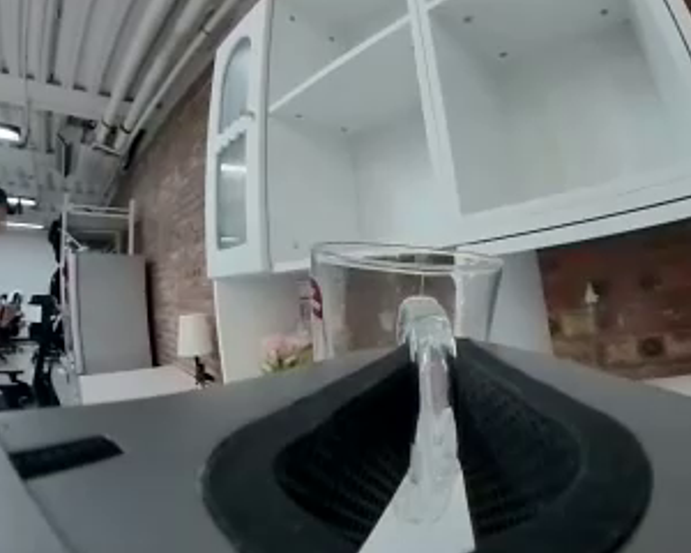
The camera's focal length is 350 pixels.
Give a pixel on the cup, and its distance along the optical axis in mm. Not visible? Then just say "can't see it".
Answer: <401, 286>, 123 mm
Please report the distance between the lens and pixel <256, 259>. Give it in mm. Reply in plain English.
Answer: Estimated at 695 mm.
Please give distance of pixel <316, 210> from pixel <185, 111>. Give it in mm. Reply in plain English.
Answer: My estimate is 2057 mm.
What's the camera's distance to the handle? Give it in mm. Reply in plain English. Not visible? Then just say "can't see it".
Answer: I'd say 112 mm.
